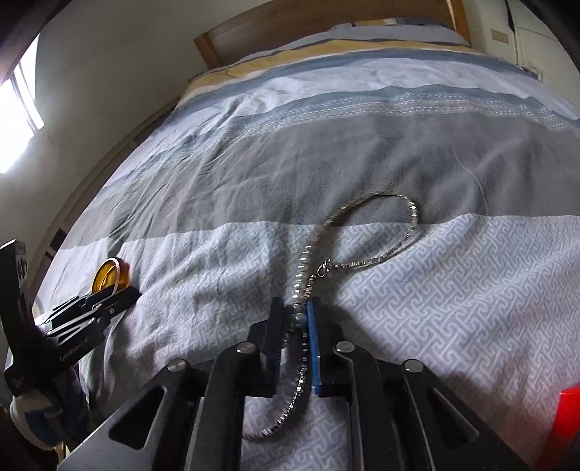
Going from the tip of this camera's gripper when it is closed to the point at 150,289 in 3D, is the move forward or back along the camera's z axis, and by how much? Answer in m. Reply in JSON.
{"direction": "forward", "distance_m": 0.020}

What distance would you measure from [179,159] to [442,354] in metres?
0.40

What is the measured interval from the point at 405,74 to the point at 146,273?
0.49 metres

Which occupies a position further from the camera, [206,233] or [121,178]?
[121,178]

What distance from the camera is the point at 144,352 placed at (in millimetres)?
115

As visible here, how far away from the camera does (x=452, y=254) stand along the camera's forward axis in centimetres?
9.5

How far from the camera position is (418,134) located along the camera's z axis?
0.16 metres

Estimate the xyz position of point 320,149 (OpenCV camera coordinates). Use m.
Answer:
(0.023, -0.086, 0.183)

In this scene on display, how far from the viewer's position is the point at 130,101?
3.374 ft

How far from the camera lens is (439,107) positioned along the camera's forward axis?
0.18 metres

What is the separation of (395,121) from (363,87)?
0.16 metres

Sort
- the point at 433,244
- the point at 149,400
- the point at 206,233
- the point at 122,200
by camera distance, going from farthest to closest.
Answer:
the point at 122,200, the point at 206,233, the point at 433,244, the point at 149,400

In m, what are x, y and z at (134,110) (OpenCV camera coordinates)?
(-1.184, -1.006, 1.093)

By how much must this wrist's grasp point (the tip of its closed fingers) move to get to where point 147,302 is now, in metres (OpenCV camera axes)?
(-0.116, 0.007, 0.013)

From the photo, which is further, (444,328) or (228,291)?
(228,291)

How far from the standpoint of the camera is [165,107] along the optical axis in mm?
1356

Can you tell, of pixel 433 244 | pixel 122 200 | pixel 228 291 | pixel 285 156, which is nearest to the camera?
pixel 433 244

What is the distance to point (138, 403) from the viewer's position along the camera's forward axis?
0.04m

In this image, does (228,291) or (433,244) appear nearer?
(433,244)

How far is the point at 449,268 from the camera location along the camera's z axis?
0.09 m

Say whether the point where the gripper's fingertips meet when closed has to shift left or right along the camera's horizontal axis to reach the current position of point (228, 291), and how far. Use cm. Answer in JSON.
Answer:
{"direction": "left", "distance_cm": 3.9}

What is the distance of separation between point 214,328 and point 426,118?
10.16 inches

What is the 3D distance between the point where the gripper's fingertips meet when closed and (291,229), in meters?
0.05

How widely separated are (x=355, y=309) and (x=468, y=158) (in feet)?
0.48

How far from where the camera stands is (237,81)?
79.6 cm

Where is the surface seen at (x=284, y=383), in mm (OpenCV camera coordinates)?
(-5, 62, 88)

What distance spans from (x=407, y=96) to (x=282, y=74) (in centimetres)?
54.6
